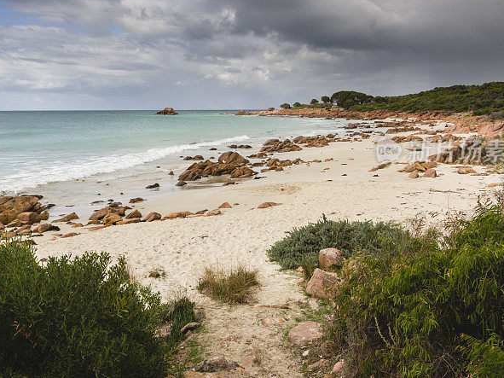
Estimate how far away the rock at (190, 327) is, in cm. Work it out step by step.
Edges: (180, 331), (200, 323)
True size ≈ 31.4 cm
Size in pixels = √((200 - 180)² + (331 - 323)²) = 22 px
Focal length ≈ 340 px
Depth = focal length · true size / size in pixels = 340 · 31.4 / 22 = 485.3 cm
